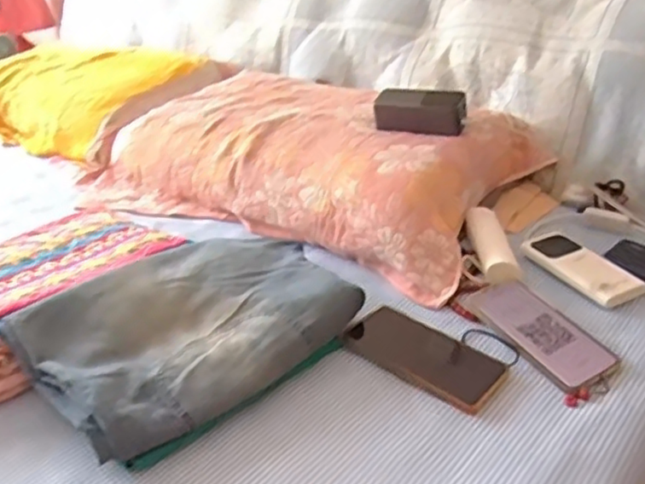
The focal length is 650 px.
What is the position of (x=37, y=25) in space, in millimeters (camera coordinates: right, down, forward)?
(-980, -745, 2250)

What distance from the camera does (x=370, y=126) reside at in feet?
3.248

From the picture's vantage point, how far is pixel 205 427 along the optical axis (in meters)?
0.613

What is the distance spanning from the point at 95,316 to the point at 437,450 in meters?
0.365

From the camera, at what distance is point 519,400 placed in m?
0.637

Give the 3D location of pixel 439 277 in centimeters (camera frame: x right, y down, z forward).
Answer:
(14.3, 4.3, 79.3)

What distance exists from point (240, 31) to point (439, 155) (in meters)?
0.764

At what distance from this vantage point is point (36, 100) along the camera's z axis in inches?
52.52

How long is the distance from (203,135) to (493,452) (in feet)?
2.229

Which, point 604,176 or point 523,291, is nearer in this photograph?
point 523,291

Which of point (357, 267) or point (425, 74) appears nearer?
point (357, 267)

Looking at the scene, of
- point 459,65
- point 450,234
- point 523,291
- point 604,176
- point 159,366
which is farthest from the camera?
point 459,65

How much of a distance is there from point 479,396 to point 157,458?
1.016 feet

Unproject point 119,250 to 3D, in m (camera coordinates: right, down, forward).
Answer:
(-0.253, 0.011, 0.813)

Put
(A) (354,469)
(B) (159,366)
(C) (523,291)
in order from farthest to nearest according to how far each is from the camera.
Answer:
(C) (523,291) > (B) (159,366) > (A) (354,469)

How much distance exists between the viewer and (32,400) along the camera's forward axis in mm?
651

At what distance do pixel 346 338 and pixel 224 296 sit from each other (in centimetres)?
14.4

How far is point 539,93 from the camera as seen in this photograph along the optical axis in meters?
1.017

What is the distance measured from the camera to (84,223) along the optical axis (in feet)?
2.946

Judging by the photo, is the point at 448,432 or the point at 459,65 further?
the point at 459,65

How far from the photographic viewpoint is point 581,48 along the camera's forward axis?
39.11 inches

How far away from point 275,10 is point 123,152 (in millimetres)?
504

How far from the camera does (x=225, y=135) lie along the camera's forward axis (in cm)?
104.1
